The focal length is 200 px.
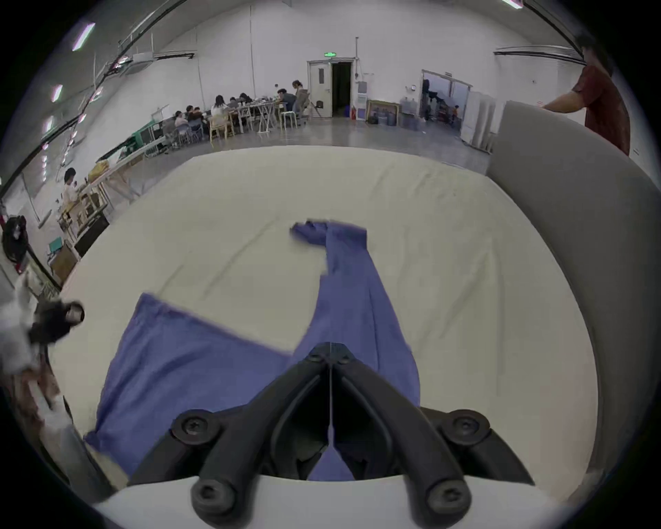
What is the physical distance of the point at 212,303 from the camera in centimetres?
30.2

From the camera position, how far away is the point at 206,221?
1.539 feet

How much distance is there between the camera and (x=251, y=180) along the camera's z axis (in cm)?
63.1

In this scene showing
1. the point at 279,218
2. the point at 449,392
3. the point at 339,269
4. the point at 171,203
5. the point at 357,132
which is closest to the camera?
the point at 449,392

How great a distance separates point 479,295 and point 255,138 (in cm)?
468.0

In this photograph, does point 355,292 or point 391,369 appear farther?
point 355,292

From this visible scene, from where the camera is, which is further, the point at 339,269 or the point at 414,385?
the point at 339,269

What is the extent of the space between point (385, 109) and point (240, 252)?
6425 millimetres

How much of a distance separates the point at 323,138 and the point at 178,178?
10.564 ft

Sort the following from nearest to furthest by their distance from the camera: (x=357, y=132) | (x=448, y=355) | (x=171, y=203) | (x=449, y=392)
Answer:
1. (x=449, y=392)
2. (x=448, y=355)
3. (x=171, y=203)
4. (x=357, y=132)

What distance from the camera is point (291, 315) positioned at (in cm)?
29.3

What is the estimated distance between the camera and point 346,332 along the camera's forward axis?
0.263 m

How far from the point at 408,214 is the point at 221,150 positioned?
13.597 ft

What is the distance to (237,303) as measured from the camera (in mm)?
304

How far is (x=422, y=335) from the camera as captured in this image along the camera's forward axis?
0.870ft

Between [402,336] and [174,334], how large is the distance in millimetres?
375

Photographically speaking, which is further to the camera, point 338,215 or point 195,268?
point 338,215

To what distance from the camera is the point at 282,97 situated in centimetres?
355.2

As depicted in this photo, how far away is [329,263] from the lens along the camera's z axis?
1.155 feet

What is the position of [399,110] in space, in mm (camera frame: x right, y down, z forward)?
(2044, -4586, 4384)

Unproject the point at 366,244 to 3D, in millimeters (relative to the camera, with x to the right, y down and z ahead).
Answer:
(74, -42, 391)

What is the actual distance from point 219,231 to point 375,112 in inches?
248.32

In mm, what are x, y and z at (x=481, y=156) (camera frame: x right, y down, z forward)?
(3946, -2831, 3591)
